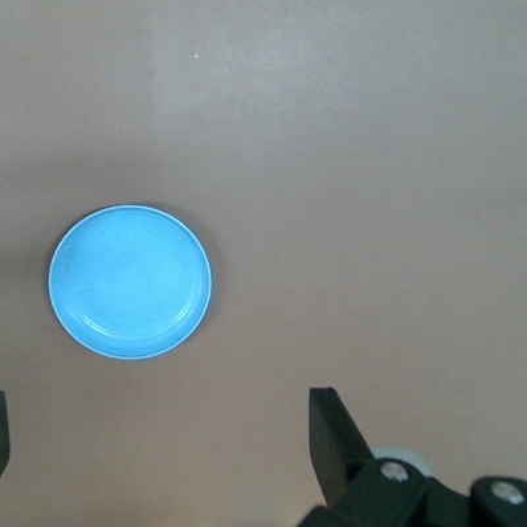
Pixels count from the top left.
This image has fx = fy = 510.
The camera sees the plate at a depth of 0.64m.
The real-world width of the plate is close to 0.20m.
